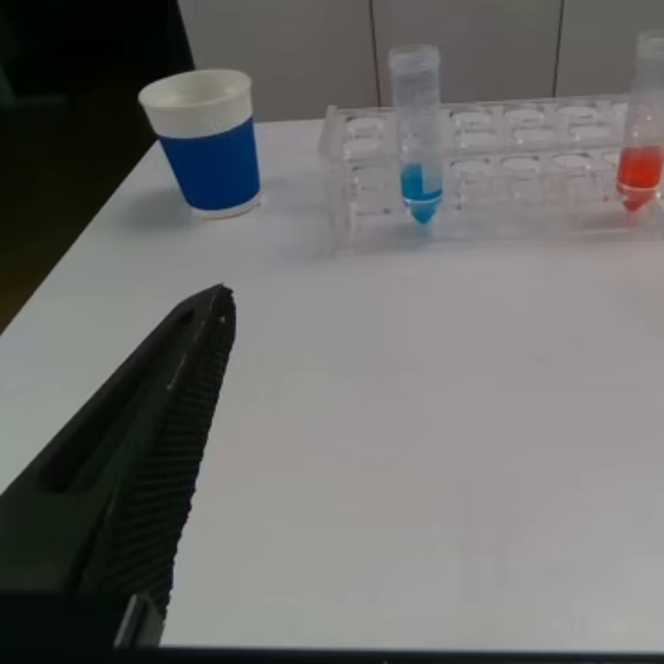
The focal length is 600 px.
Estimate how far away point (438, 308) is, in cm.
36.4
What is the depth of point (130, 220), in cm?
46.9
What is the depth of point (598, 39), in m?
1.21
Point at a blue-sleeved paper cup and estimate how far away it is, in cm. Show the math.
Pixel: (205, 150)
Endpoints: (193, 73), (206, 216)
Size in the image = sqrt((206 - 193)**2 + (216 - 73)**2) = 144 px
Real size ~ 10.6 cm
Depth = focal length * real size / size in the image = 600 * 10.6 / 144 = 44.2 cm
